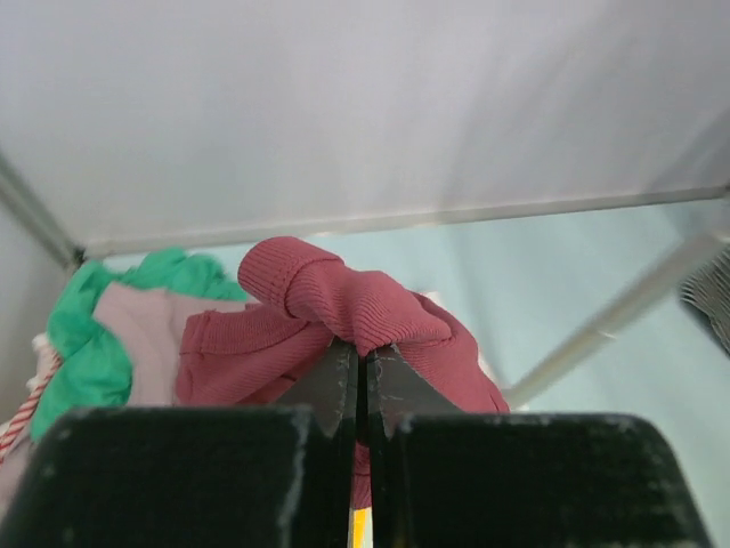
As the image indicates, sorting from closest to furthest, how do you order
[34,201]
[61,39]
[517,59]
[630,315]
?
[630,315], [61,39], [517,59], [34,201]

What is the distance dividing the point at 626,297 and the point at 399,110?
0.36 metres

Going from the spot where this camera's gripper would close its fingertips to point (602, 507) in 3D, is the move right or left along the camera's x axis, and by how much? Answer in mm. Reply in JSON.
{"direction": "right", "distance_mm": 18}

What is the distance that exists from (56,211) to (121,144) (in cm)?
16.6

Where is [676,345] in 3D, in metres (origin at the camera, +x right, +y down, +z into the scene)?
(0.452, 0.099, 0.648)

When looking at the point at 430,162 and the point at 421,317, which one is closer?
the point at 421,317

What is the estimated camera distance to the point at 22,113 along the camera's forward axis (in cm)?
48.1

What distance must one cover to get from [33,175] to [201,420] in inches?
26.44

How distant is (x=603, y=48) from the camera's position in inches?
21.05

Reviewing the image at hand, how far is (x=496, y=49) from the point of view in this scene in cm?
51.2

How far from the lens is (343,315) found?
0.12 m

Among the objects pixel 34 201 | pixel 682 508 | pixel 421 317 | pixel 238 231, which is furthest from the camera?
pixel 238 231

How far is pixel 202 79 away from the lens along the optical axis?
483mm

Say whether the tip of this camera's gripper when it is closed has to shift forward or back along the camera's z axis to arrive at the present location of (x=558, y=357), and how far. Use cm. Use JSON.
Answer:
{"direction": "forward", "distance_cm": 26.9}

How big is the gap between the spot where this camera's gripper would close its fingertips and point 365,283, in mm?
27

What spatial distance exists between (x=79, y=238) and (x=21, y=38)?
310 millimetres

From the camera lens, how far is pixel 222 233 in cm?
69.7

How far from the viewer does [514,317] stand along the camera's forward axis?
652 millimetres

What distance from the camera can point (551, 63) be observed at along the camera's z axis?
1.770ft

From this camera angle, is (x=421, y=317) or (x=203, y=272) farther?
(x=203, y=272)

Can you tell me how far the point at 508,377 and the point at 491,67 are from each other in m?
0.40

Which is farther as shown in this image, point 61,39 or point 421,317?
point 61,39

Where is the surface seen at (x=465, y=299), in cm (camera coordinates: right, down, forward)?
(14.4, 3.3, 66.3)

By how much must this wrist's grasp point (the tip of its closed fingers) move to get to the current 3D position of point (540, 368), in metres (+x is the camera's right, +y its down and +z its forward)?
(0.176, 0.074, 0.301)

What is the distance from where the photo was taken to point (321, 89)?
1.701 feet

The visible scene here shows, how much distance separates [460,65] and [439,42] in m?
0.04

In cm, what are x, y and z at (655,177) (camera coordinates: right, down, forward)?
(50.1, -17.5, 77.2)
